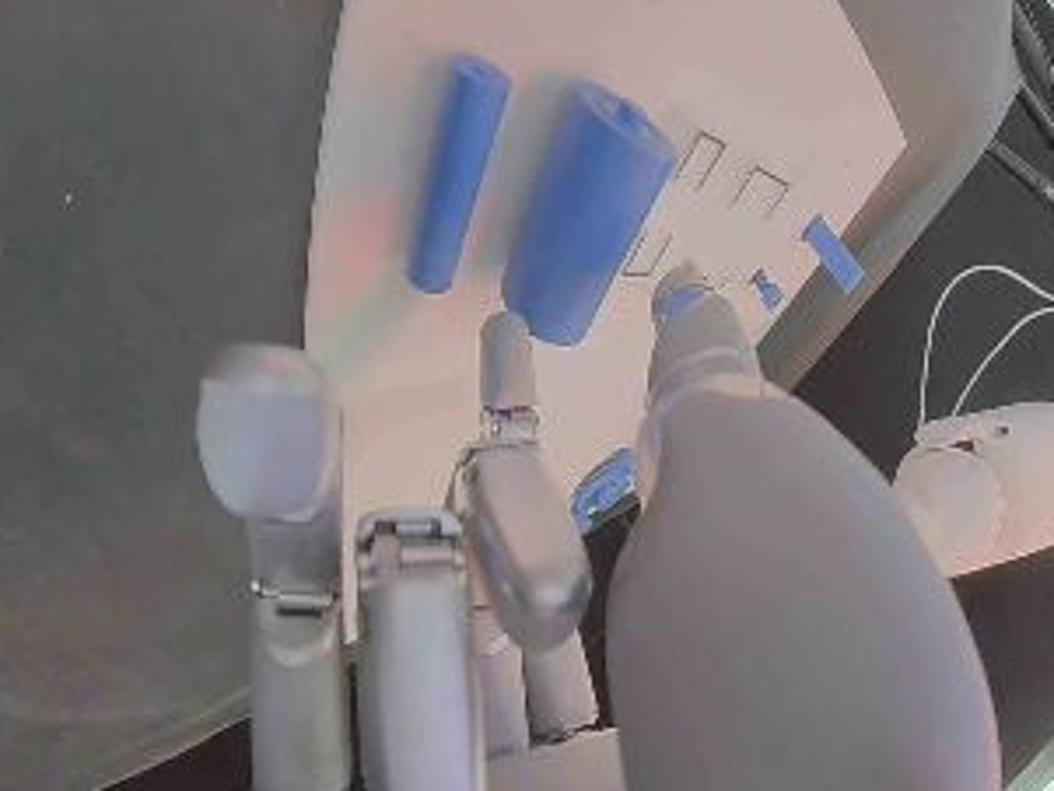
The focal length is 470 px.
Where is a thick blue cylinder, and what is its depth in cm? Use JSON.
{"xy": [604, 166], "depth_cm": 11.1}
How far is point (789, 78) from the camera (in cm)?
16.2
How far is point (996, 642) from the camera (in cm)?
78.9
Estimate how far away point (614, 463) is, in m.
0.37
